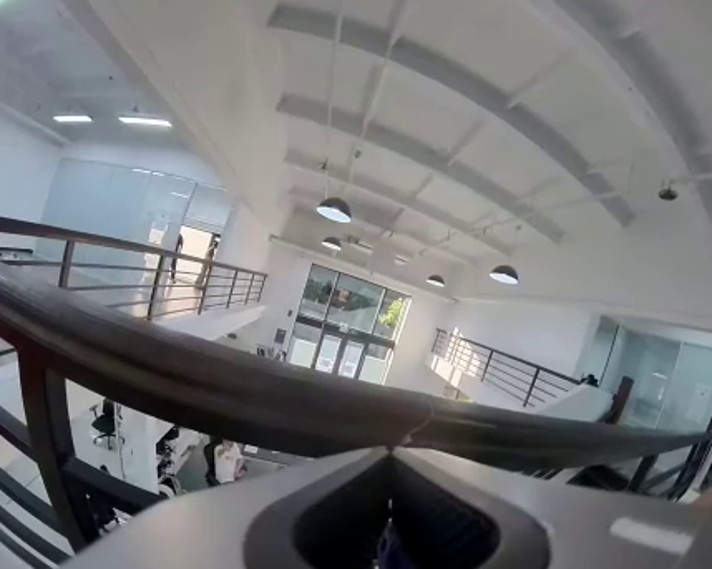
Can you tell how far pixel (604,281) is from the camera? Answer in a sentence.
I'd say 2.39 metres.
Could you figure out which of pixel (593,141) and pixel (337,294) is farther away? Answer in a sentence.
The more distant is pixel (337,294).
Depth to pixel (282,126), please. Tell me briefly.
About 3.45 metres from the camera.
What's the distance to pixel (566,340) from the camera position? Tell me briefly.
2.89 metres from the camera.
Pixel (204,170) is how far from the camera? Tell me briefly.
Estimated at 3.69 metres.
